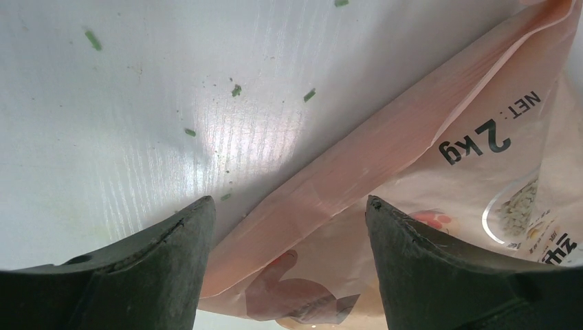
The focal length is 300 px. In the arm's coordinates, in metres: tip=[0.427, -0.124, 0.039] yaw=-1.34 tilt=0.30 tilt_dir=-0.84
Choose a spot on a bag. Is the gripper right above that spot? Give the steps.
Bag: pixel (466, 152)
Spot straight below the gripper: (287, 194)
Offset right in the picture ≈ 0.083 m
Offset up in the picture ≈ 0.025 m
Picture right, in the arm's axes = (cos(yaw), sin(yaw)) = (cos(-1.34), sin(-1.34)) = (0.229, -0.973)
Picture up, in the arm's axes = (-sin(yaw), cos(yaw)) = (0.973, 0.229)
Move = offset right × picture right + offset up × picture up = 0.083 × (0.229, -0.973) + 0.025 × (0.973, 0.229) = (0.043, -0.075) m
Goal = tip + move = (0.427, -0.124) + (0.043, -0.075) = (0.470, -0.199) m
Distance to move = √(0.043² + (-0.075)²) = 0.086 m
Lined up (within 0.02 m)? 0.086 ≥ 0.02, so no
